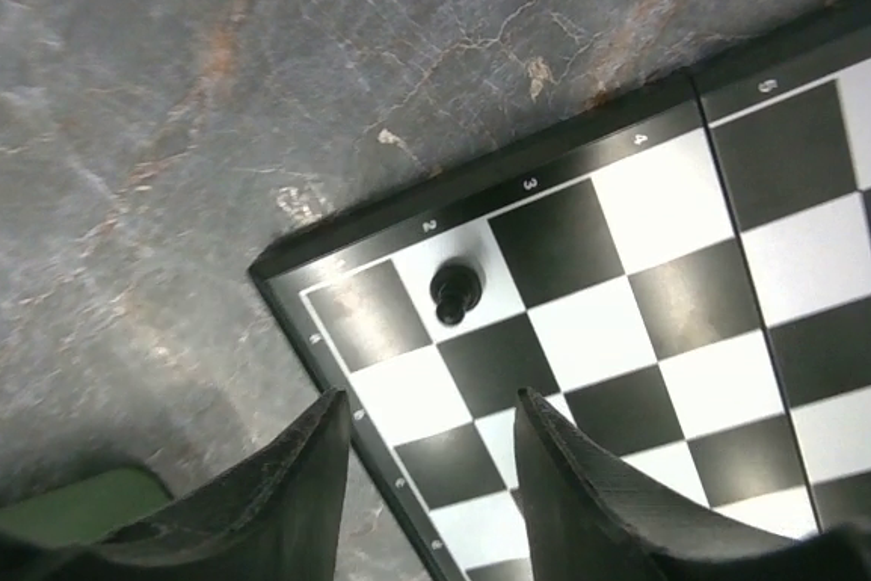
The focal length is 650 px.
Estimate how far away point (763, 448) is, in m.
0.213
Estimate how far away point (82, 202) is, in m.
0.221
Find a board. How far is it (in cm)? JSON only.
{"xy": [750, 245], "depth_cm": 18.4}
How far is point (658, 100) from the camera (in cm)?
17.2
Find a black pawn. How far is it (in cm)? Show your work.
Location: (458, 284)
Edge pixels: (436, 274), (470, 309)
Apparent span = √((470 - 436)² + (309 - 274)²) = 49 px
Actual span ≈ 1.5 cm
Distance = focal length × actual span / apparent span = 650 × 1.5 / 49 = 19.9 cm
